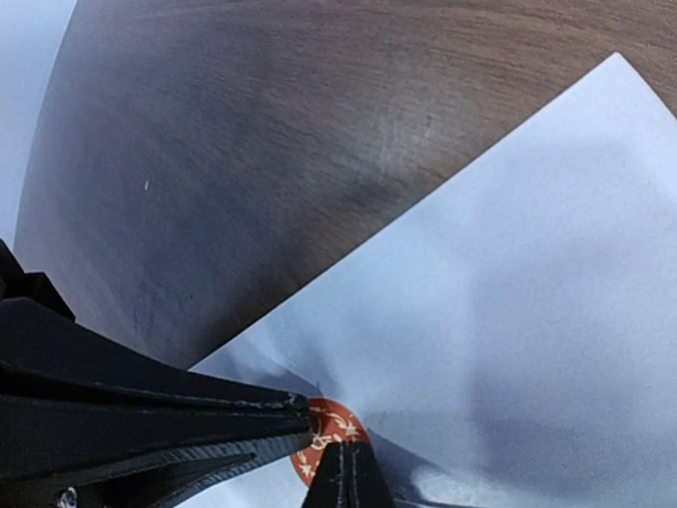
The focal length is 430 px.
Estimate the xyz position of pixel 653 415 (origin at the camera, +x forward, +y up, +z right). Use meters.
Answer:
(0.059, -0.030, 0.057)

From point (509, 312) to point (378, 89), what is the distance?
0.06 m

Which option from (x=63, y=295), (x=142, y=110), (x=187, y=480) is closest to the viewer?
(x=187, y=480)

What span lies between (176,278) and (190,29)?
111 mm

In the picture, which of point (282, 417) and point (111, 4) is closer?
point (282, 417)

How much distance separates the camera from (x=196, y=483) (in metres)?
0.10

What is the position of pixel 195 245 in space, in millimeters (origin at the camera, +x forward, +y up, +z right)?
(147, 3, -51)

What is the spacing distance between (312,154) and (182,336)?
85 millimetres

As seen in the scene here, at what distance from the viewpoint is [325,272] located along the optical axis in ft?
0.36

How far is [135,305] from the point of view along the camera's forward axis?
0.18 m

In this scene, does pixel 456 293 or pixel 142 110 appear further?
pixel 142 110

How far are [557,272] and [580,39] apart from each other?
0.05 m

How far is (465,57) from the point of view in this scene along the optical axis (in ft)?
0.29

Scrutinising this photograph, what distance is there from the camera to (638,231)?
6.4 cm

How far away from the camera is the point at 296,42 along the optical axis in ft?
0.40

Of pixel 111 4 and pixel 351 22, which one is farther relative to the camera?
pixel 111 4

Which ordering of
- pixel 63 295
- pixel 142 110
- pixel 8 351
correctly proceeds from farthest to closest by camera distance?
pixel 63 295 → pixel 142 110 → pixel 8 351

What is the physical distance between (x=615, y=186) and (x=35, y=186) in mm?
459

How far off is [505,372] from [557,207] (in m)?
0.03

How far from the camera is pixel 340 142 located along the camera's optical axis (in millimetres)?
109

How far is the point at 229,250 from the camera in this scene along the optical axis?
0.14 metres

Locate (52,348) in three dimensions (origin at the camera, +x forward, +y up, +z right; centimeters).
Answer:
(8.0, -2.2, -6.4)

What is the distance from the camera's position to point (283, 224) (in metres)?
0.12
